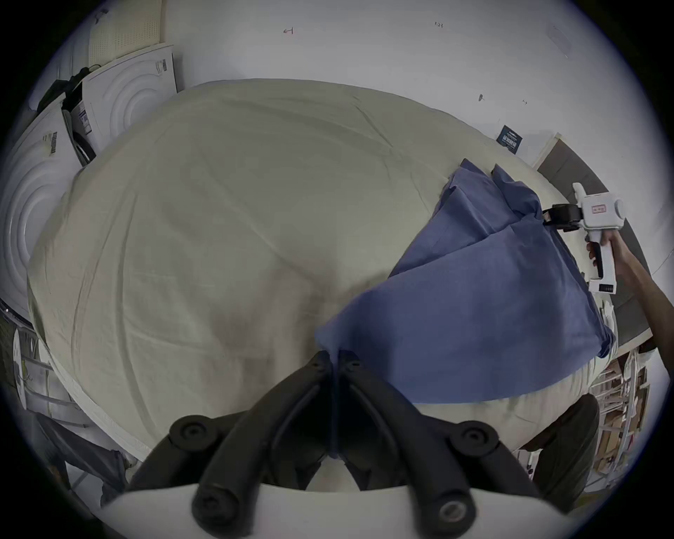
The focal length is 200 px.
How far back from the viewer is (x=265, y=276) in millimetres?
137

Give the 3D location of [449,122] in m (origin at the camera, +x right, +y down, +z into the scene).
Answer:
(0.434, -0.574, 0.549)

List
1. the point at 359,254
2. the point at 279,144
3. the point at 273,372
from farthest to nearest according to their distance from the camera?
the point at 279,144
the point at 359,254
the point at 273,372

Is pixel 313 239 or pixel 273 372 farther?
pixel 313 239

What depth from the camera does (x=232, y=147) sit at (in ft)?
0.689

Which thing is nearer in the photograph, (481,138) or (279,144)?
(279,144)

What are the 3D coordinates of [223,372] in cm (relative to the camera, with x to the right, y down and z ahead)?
(-7.2, 6.5, 10.2)

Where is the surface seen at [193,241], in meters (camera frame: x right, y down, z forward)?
(-0.122, -0.024, 0.140)

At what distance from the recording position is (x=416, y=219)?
18.7cm

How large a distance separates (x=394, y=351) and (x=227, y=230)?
0.545ft

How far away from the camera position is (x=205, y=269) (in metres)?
0.131

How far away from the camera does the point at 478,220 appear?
208 millimetres

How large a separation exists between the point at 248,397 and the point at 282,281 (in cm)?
8.1

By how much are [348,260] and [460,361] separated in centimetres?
13.4

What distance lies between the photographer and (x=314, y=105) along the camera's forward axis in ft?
1.082

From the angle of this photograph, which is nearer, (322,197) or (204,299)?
(204,299)

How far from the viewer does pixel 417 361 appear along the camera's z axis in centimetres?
13.9

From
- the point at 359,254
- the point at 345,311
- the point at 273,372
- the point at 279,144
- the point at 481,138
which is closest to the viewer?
the point at 273,372

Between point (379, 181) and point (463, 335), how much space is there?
7.18 inches

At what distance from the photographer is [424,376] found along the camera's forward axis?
0.444ft

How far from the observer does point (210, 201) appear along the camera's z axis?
0.162m

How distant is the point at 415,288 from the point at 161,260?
218 millimetres

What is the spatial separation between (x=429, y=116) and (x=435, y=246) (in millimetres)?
633
